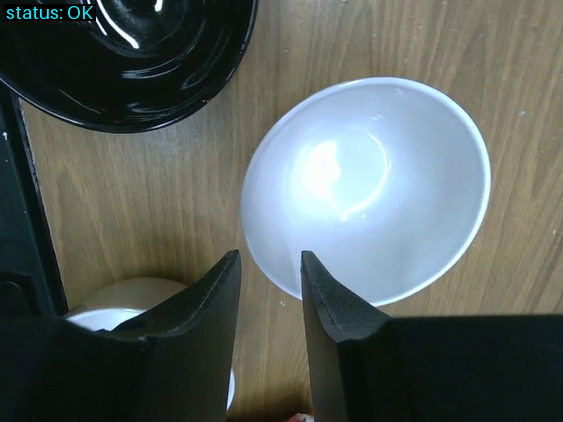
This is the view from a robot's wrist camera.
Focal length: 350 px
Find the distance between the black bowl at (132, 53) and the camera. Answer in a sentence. The image puts the black bowl at (132, 53) at a depth of 7 inches.
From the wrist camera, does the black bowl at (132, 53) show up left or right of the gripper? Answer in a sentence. Horizontally, the black bowl at (132, 53) is offset from the gripper to the left.
